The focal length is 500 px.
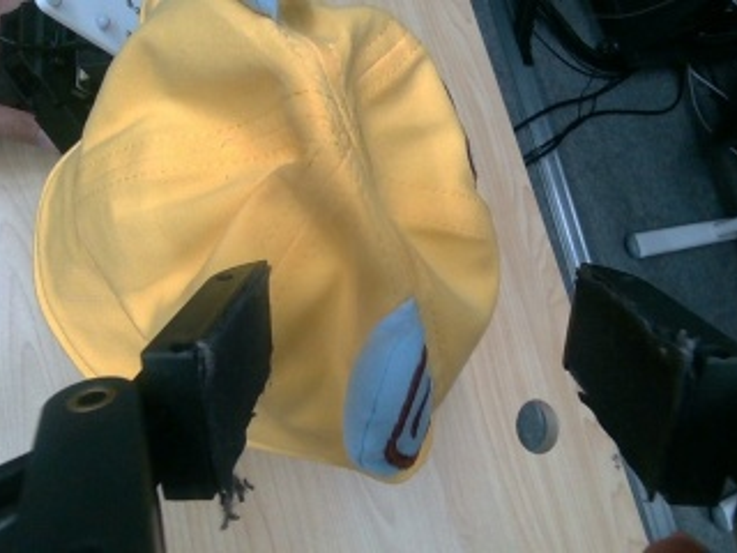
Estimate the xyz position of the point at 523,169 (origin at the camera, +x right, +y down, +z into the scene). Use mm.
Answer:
(168, -116, 539)

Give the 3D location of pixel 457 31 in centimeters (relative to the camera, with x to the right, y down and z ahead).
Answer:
(9.7, -26.9, 54.7)

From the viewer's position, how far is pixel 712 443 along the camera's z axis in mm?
70

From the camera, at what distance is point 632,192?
1.475 metres

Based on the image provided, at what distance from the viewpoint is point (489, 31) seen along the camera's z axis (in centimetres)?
141.7

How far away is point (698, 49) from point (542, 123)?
26.22 inches

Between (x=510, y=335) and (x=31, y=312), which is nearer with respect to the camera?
(x=31, y=312)

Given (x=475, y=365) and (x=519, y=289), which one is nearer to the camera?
(x=475, y=365)

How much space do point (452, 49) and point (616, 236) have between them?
3.530 feet

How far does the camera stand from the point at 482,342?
474 millimetres

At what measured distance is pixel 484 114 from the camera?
53.6cm

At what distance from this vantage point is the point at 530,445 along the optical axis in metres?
0.470

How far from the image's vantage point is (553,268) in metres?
0.525

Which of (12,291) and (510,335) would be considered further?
(510,335)

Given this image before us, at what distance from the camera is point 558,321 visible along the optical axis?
511mm

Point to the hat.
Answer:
(263, 197)

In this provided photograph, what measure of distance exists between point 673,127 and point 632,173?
0.285 m

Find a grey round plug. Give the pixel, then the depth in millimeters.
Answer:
(537,422), 478 millimeters

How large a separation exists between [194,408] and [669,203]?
1.747 m
